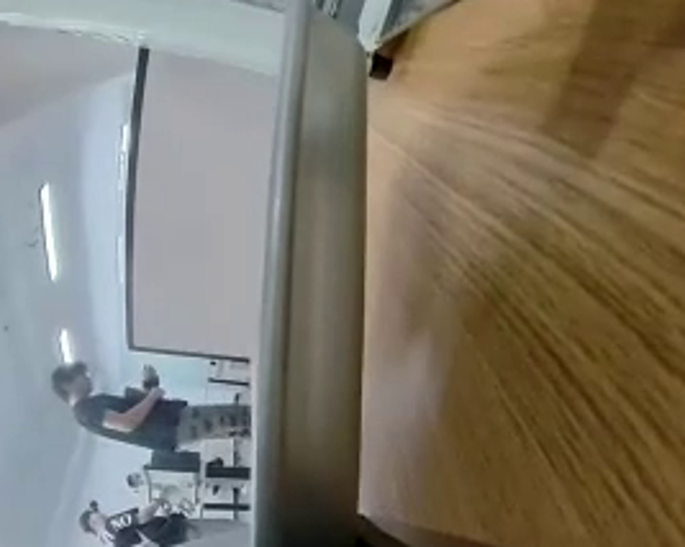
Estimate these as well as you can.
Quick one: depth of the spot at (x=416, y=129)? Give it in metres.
0.219 m, roughly.
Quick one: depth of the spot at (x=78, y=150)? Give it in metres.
4.227 m, roughly.
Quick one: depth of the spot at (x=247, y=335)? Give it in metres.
0.721 m, roughly.
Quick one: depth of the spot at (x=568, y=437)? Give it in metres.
0.091 m, roughly.
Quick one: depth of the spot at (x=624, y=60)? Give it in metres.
0.090 m, roughly.
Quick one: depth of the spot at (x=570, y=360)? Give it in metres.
0.097 m, roughly.
